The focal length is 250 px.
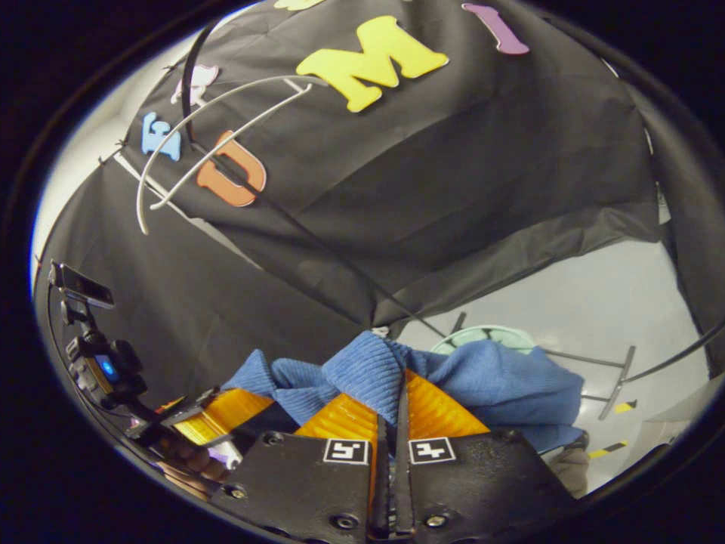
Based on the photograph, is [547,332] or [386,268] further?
[386,268]

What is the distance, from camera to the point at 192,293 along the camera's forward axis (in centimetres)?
83.7

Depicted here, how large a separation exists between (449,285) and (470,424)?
1280 mm

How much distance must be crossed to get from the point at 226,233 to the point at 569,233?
154.7cm

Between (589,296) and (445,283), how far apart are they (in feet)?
2.55

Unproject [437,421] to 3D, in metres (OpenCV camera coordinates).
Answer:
(0.030, 0.073, 0.082)

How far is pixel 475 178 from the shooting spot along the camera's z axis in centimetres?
72.0

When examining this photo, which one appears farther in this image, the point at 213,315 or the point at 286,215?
the point at 213,315

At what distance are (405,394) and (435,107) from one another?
0.78 meters

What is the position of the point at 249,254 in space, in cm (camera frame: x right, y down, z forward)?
(-56.0, -10.1, 110.2)

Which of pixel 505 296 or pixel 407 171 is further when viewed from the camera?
pixel 505 296

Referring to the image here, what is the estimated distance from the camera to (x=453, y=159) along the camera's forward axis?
0.67 m

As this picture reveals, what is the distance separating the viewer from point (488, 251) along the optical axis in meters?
1.07

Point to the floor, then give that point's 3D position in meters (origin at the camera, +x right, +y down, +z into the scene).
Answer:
(584, 302), at (0.897, 0.137, 0.663)

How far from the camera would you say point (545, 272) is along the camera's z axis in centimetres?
92.2

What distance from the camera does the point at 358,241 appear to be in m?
1.02

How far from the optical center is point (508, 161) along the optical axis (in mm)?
633

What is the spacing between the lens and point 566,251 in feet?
2.59

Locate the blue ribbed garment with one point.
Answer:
(486, 377)
